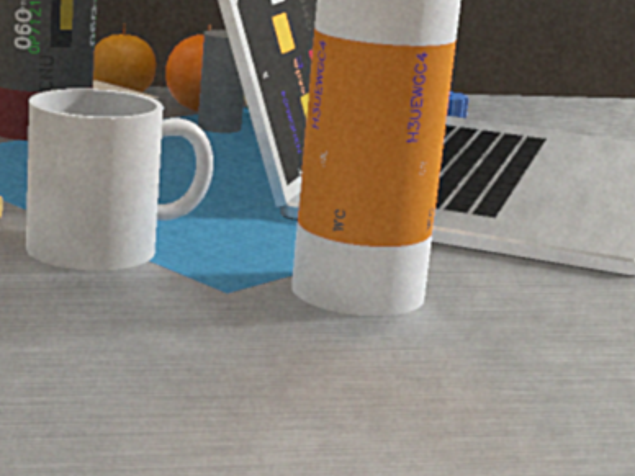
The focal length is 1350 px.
From the lens, the point at (x=606, y=17) is about 166.4 cm away.
The distance between the lens and the point at (x=496, y=187) is 98.4 cm.
Relative to the camera, the mug at (x=102, y=177) sits at a depth of 75.8 cm.
In camera coordinates, the point at (x=198, y=67) has a depth of 116.0 cm.
Of the laptop at (x=481, y=162) and the point at (x=370, y=188), the one in front from the camera's view is the point at (x=370, y=188).
The point at (x=316, y=231) lies at roughly 74.3 cm from the camera.
